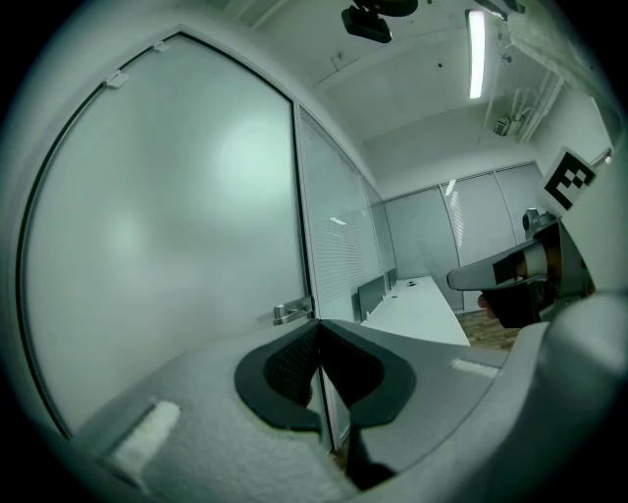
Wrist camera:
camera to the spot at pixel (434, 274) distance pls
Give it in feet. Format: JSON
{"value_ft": 6.9}
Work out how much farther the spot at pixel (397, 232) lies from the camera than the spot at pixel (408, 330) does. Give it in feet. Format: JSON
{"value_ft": 6.2}
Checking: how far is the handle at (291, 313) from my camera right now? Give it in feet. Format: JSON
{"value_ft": 1.6}
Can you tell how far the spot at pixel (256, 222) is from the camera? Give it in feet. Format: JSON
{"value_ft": 1.5}
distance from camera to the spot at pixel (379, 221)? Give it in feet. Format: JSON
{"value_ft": 6.4}
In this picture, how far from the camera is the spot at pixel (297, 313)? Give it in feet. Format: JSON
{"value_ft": 1.7}
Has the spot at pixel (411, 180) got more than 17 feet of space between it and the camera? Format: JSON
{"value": false}
